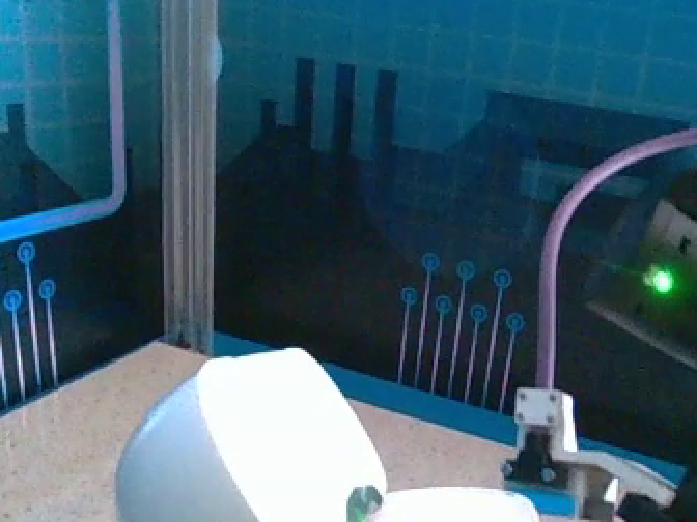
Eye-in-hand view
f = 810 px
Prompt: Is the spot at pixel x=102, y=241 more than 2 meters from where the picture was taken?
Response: no

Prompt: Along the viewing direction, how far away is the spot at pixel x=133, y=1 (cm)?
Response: 77.9

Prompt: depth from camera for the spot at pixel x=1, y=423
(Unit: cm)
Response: 69.3

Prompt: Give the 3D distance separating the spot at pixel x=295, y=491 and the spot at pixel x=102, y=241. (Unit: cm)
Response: 77.8

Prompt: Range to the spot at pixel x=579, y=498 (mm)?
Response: 317

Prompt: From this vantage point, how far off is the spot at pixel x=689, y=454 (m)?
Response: 0.688

